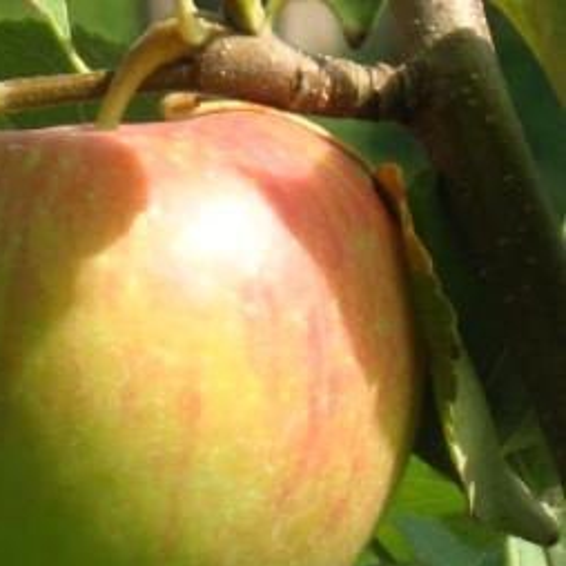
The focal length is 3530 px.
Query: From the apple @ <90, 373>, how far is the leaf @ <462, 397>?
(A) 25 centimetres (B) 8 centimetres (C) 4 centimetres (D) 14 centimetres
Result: C
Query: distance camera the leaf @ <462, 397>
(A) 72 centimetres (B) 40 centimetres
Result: B
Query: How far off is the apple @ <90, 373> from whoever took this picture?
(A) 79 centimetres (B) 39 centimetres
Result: B
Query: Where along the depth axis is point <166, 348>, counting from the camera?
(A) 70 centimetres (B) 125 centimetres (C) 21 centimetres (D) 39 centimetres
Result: D
